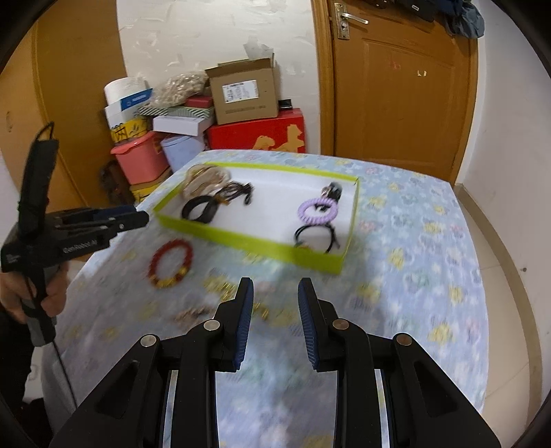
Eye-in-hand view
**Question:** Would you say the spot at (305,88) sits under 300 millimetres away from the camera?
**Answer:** No

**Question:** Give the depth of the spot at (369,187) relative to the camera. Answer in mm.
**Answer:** 322 millimetres

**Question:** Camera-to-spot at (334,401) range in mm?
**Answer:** 126 millimetres

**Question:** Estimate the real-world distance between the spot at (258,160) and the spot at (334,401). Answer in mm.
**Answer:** 428 millimetres

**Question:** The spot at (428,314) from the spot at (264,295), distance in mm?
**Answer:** 176 millimetres

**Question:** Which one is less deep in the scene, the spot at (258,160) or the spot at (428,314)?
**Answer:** The spot at (428,314)

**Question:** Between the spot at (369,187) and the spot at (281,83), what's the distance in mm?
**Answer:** 745 millimetres

